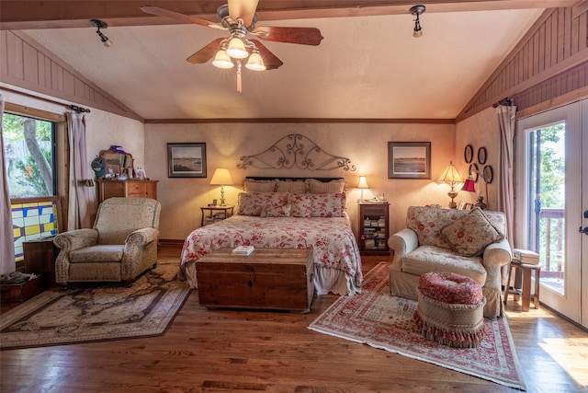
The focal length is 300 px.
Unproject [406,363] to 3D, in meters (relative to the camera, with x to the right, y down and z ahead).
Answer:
(0.80, 1.18, 2.10)

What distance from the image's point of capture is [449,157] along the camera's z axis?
531 cm

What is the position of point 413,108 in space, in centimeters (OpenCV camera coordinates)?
(202, -149, 497)

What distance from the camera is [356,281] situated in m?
3.37

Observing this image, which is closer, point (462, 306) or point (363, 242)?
point (462, 306)

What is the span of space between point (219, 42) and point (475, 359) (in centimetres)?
305

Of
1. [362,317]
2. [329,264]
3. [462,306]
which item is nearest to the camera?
[462,306]

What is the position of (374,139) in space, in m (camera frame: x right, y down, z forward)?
(1.47, -1.04, 5.41)

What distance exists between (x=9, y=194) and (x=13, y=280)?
3.18ft

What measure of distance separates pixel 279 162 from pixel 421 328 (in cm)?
380

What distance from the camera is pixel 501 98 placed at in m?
3.76

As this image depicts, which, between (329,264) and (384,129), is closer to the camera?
(329,264)

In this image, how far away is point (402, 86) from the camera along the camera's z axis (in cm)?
437

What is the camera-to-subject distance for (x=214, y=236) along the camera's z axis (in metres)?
3.44

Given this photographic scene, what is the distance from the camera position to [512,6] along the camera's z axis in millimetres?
2373

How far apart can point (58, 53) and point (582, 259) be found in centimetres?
620

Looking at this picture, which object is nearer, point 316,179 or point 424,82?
point 424,82

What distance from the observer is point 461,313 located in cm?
225

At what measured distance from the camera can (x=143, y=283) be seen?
12.0ft

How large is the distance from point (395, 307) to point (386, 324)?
14.9 inches

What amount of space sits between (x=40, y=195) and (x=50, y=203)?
0.16 metres

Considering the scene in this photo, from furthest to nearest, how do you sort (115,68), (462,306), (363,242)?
(363,242) > (115,68) > (462,306)

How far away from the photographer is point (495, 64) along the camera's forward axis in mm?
3764
